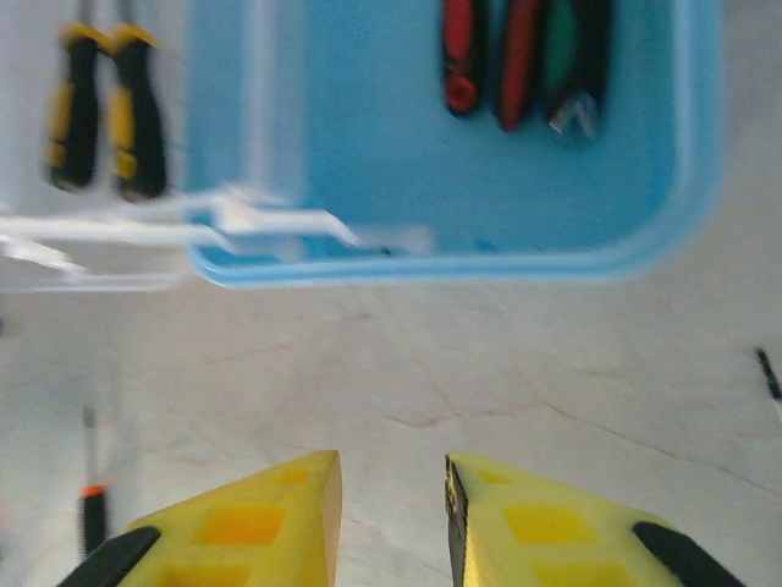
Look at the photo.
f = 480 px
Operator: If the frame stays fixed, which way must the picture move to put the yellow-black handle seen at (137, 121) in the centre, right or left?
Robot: right
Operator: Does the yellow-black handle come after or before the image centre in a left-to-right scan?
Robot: before
